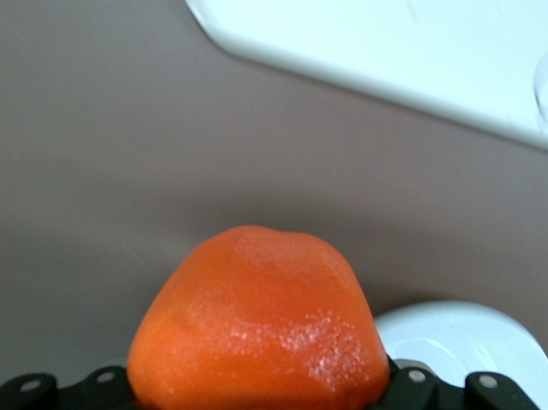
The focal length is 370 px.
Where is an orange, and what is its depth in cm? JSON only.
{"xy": [259, 325], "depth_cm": 10.4}
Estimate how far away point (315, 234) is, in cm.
26.8
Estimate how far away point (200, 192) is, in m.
0.25
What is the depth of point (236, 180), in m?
0.25
